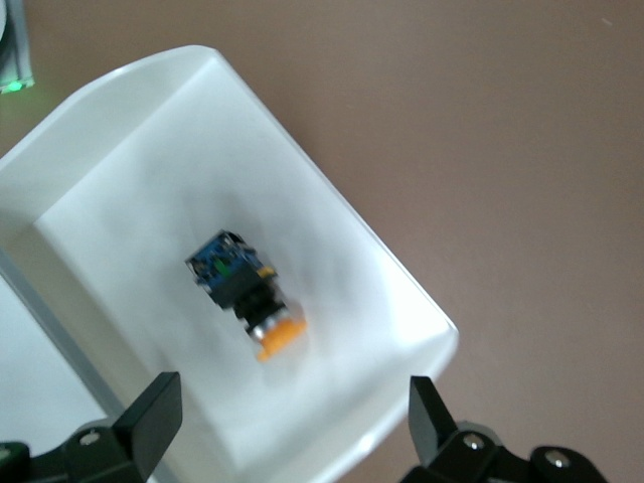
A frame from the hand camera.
- In this picture, how far from the camera is the button (centimeters)? Answer in a sentence.
- Seen from the camera, the button lies at a depth of 24.7 centimetres.
- Could you tell me how far to the left or right the button is from the fingers (centimeters)? Answer in a sentence.
- To line the gripper up with the button, it needs to move 3.9 centimetres to the left.
